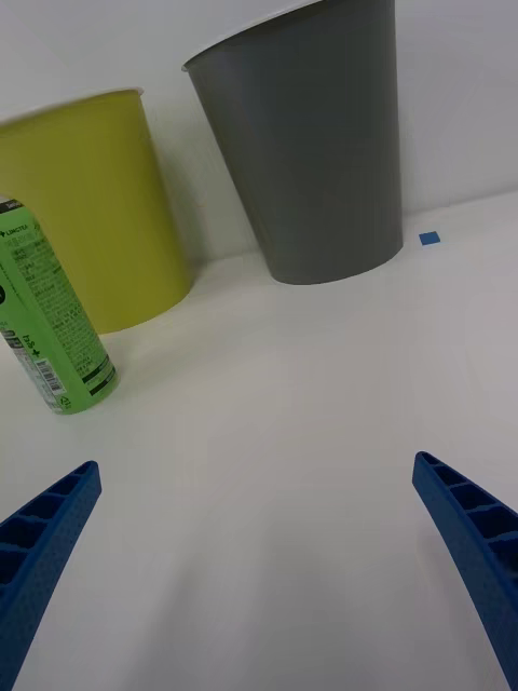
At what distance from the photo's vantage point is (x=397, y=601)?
0.160 meters

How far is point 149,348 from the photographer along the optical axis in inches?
16.93

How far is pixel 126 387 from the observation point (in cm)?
37.2

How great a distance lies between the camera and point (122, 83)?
0.526 m

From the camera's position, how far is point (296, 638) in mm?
159

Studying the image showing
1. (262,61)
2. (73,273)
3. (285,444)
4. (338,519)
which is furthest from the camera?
(73,273)

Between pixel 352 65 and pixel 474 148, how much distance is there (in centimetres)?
25.0

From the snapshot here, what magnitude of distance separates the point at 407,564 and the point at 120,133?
0.442 meters

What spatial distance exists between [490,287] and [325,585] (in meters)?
0.274

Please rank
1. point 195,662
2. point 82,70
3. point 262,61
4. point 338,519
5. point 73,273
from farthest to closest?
point 82,70 → point 73,273 → point 262,61 → point 338,519 → point 195,662

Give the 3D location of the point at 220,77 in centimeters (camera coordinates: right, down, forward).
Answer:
(-3.1, -23.0, 35.8)

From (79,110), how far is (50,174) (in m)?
0.065

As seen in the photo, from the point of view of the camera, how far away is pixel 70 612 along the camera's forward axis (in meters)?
0.196

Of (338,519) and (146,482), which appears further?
(146,482)

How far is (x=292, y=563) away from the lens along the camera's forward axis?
7.32 inches

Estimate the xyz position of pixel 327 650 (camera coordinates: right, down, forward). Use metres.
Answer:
(0.025, 0.111, 0.153)

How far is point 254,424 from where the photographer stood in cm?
27.7

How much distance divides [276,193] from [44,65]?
0.378 m

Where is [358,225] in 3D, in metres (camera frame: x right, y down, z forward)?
(0.099, -0.118, 0.412)

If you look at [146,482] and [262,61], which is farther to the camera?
[262,61]

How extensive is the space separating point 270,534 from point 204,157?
19.56 inches

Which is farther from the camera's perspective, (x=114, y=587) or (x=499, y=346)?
(x=499, y=346)

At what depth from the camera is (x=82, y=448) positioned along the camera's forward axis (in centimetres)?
30.8
